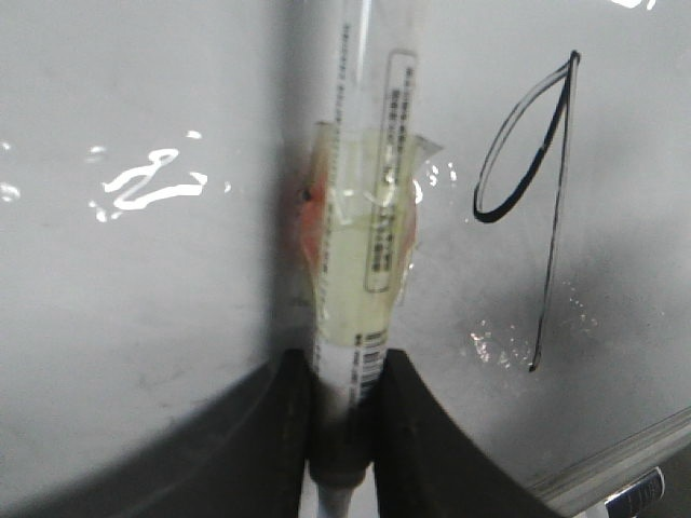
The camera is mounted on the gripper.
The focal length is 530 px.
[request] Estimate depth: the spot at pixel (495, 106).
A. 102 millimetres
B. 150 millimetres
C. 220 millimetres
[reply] B.
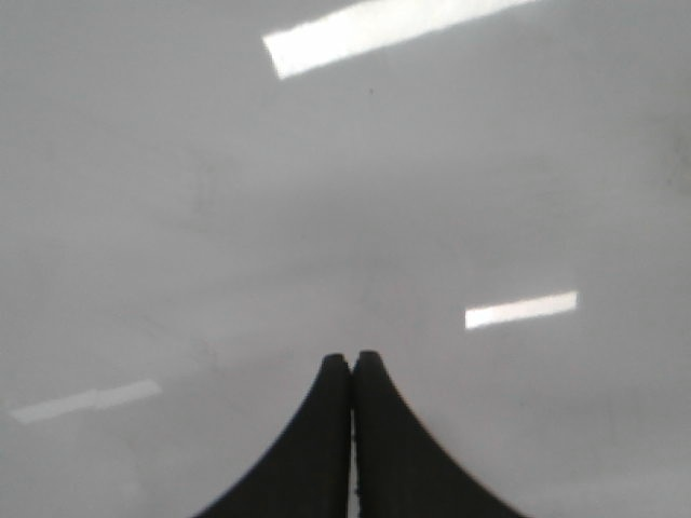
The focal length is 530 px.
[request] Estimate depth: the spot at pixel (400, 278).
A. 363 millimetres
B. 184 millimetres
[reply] B.
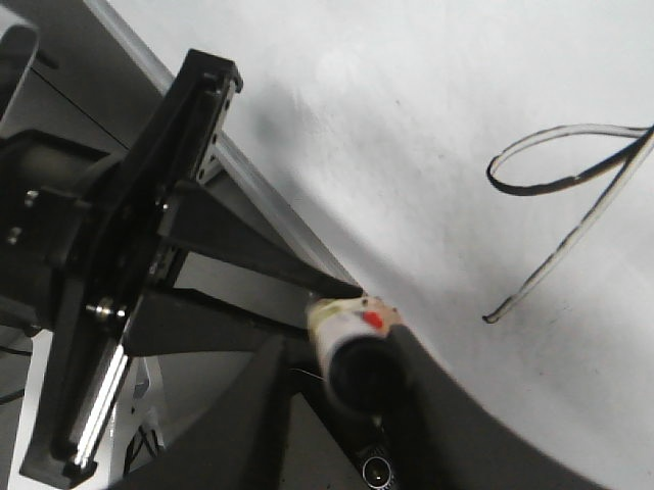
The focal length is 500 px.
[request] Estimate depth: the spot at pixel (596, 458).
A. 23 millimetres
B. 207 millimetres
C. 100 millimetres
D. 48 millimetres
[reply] B.
